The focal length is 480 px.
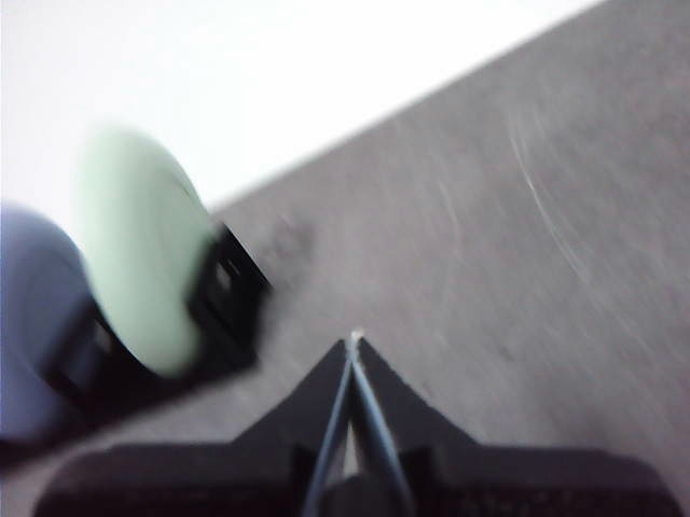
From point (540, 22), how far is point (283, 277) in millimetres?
517

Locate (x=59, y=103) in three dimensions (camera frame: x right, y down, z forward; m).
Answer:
(-0.411, -0.215, 0.683)

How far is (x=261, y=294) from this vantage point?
47.8cm

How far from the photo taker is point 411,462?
0.066 meters

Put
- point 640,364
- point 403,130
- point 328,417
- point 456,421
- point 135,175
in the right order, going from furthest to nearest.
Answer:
point 403,130
point 135,175
point 456,421
point 640,364
point 328,417

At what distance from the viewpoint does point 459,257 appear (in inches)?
14.97

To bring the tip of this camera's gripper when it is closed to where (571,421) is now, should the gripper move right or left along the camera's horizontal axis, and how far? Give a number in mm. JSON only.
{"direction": "right", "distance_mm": 107}

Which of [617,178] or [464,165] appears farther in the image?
[464,165]

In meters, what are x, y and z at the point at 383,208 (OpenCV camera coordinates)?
(0.031, -0.051, 0.505)

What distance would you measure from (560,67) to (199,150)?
0.502 m

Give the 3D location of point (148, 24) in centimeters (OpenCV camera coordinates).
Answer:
(-26.9, -30.6, 64.0)

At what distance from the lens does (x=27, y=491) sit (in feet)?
1.374

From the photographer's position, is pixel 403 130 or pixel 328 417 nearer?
pixel 328 417

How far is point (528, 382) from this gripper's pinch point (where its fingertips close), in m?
0.170

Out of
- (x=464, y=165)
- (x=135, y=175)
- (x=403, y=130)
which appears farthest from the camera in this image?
(x=403, y=130)

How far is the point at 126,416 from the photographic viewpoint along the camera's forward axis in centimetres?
42.6

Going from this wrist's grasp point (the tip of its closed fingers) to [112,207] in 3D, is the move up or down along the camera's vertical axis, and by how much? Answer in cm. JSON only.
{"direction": "up", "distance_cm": 5.9}

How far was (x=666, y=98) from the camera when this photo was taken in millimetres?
416

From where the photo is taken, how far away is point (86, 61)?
65.8 cm

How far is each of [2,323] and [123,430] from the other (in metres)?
0.130

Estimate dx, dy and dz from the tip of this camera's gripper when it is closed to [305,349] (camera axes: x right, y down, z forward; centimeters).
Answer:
(-3.8, 4.8, 25.2)

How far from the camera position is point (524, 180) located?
421 millimetres

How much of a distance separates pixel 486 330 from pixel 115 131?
0.297 meters

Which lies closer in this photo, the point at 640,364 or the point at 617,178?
the point at 640,364

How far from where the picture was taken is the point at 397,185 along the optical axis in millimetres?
531

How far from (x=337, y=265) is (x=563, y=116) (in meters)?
0.263

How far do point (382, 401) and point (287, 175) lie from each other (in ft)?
2.180
